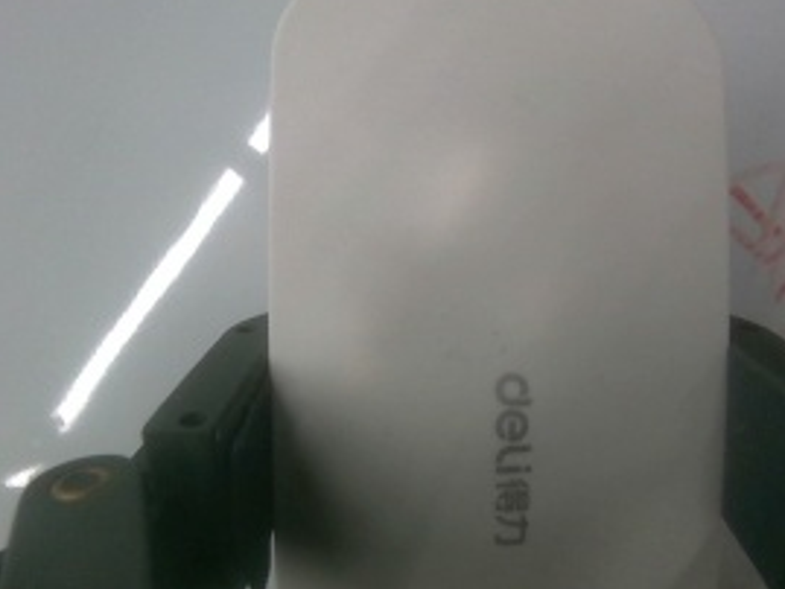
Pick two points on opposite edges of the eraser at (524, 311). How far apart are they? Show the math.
Actual span: about 6.0 cm
Edge pixels: (269, 311), (728, 311)
Span in the image = 728 - 269 = 459 px
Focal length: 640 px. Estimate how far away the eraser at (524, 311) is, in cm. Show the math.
Depth = focal length * actual span / span in the image = 640 * 6.0 / 459 = 8.4 cm
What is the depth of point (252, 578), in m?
0.076
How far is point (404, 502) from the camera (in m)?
0.082
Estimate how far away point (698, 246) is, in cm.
8.2
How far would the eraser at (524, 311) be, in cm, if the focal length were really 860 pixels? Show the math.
Depth = focal length * actual span / span in the image = 860 * 6.0 / 459 = 11.2 cm
